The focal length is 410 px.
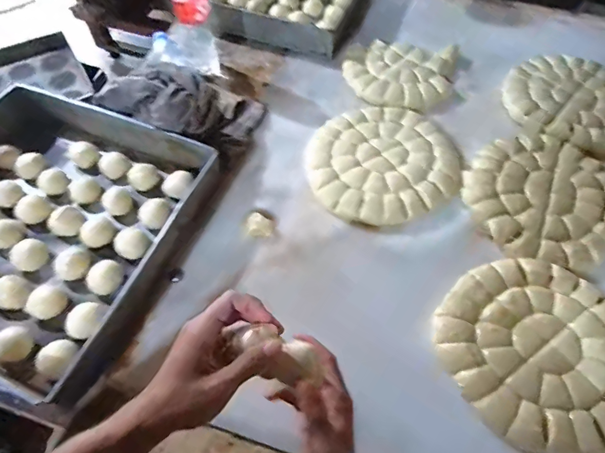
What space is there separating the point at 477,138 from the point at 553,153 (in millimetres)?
270

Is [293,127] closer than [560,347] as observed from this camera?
No

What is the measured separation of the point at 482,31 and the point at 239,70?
605 mm

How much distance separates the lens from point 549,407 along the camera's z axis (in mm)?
509

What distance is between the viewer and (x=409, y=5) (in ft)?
3.393

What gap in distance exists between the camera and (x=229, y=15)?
0.904 meters

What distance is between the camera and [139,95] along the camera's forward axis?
0.687m

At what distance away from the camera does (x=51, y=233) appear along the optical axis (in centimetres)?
66.1

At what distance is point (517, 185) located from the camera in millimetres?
703

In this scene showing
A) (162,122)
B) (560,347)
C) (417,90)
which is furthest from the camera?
(417,90)

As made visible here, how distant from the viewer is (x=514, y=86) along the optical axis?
83.9cm

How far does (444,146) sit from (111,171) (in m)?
0.600

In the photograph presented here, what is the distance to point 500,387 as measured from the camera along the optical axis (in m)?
0.526

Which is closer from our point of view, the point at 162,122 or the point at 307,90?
the point at 162,122

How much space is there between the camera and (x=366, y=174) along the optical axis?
2.302 feet

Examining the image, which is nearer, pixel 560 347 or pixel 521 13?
pixel 560 347

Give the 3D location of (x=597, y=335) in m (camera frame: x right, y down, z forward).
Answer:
(0.400, 0.149, 0.557)

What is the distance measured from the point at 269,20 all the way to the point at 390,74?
29.3 cm

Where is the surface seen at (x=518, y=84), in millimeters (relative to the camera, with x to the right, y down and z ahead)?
(441, -291, 842)

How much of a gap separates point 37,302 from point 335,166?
0.500m

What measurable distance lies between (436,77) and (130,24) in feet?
6.744

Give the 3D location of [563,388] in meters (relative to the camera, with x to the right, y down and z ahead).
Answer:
(0.332, 0.206, 0.523)

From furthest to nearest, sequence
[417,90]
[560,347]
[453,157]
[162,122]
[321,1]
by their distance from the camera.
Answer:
[321,1], [417,90], [453,157], [162,122], [560,347]
